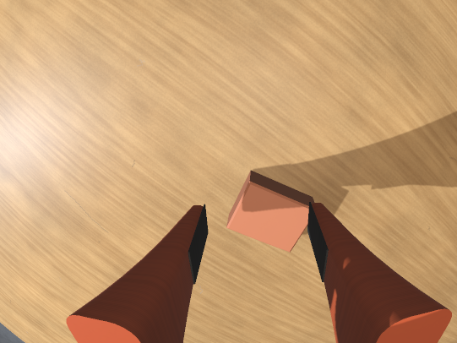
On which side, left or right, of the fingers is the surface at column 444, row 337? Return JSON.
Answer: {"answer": "right"}
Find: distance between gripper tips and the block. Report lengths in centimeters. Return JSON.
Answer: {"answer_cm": 1.6}
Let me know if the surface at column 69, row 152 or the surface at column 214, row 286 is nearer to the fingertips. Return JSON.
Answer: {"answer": "surface at column 214, row 286"}
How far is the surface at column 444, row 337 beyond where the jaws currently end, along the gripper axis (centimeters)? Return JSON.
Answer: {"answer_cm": 2.7}
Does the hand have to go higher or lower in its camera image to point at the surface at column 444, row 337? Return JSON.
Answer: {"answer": "down"}
